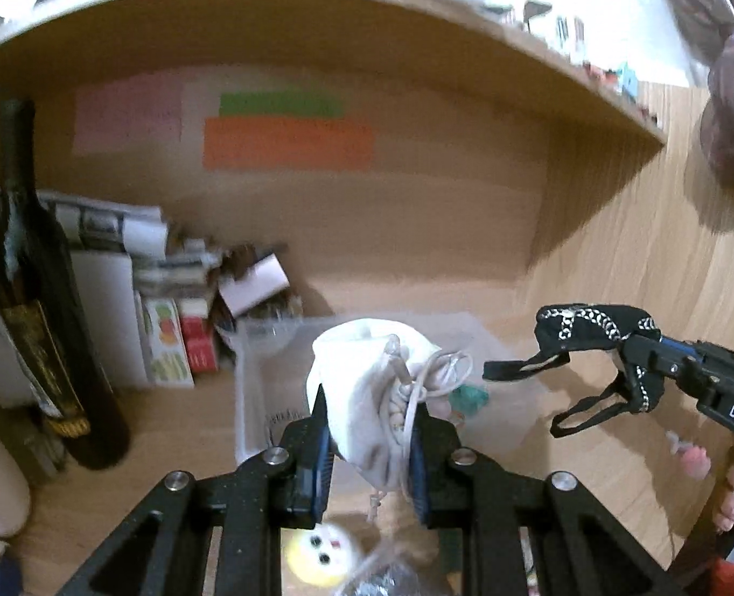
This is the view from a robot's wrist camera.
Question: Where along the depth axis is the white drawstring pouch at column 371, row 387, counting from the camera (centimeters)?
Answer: 9.7 centimeters, roughly.

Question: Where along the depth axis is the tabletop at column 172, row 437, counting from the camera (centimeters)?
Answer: 24.7 centimeters, roughly.

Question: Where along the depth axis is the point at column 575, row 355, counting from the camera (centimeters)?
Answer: 44.4 centimeters, roughly.

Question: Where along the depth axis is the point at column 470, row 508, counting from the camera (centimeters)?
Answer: 5.8 centimeters, roughly.

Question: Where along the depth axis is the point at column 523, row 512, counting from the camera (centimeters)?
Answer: 5.8 centimeters, roughly.

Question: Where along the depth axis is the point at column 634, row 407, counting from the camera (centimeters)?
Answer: 14.7 centimeters, roughly.

